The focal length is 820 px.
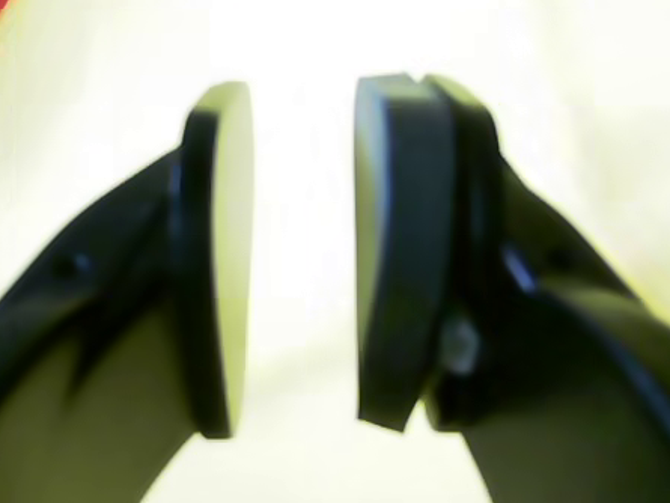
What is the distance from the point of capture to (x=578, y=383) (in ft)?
0.255

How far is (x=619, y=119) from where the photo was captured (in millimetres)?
219

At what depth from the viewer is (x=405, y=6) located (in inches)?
11.62

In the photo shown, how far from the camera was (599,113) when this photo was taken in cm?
22.4

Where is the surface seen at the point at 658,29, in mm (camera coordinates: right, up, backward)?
(85, 59, -213)

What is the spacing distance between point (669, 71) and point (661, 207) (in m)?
0.036

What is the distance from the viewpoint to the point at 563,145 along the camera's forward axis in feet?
0.760

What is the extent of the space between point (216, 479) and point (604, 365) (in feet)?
0.937

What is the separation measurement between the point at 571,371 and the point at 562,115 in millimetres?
169

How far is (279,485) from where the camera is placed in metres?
0.305

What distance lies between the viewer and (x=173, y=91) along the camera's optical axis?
1.390 feet

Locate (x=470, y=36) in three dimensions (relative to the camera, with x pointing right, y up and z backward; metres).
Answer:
(0.045, 0.071, -0.267)

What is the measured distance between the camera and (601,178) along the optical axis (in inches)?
8.70

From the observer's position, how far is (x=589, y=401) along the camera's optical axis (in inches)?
3.00

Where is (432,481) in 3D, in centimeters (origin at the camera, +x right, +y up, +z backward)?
(2.9, -6.8, -25.2)
